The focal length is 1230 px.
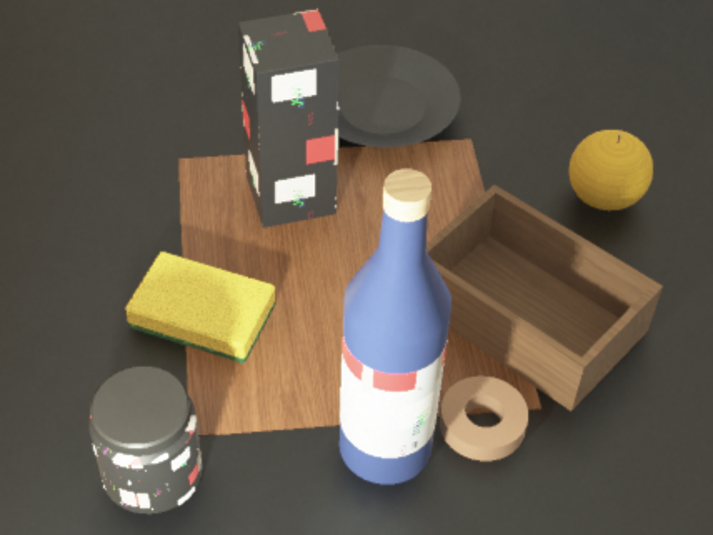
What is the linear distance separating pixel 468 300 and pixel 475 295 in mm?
11

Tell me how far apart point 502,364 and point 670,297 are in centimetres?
17.7

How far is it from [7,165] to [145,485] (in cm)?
43.6

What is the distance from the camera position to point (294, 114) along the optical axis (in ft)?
3.496

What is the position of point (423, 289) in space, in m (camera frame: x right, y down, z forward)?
(0.045, 0.015, 0.832)

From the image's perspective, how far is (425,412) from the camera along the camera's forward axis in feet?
3.034

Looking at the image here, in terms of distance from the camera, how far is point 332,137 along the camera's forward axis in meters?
1.100

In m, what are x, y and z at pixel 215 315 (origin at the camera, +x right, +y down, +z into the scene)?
(-0.122, 0.042, 1.058)

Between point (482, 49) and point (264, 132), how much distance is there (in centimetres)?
37.0

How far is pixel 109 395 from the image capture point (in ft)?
3.005

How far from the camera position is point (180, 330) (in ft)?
3.459

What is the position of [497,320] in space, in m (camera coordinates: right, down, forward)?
(0.118, 0.045, 1.035)

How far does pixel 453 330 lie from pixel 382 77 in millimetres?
340

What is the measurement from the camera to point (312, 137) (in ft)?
3.585

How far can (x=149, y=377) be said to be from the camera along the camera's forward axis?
928mm

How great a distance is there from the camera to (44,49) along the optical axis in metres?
1.330

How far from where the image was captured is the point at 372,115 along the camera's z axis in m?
1.264
